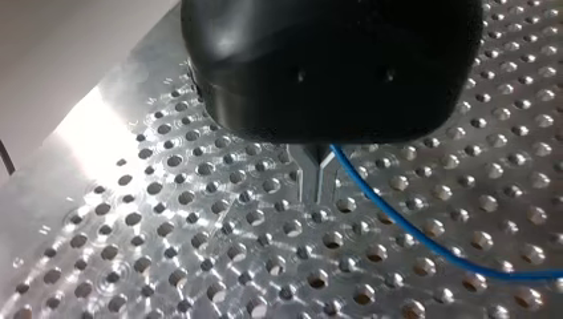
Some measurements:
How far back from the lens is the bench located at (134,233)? The bench located at (134,233) sits about 20 cm away.
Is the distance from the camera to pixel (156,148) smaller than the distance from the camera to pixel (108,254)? no
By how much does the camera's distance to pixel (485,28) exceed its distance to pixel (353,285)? Depth difference is 9 cm.
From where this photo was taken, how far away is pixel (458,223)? Somewhere near 18 cm.
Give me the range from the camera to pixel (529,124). I'd estimate 21 cm.
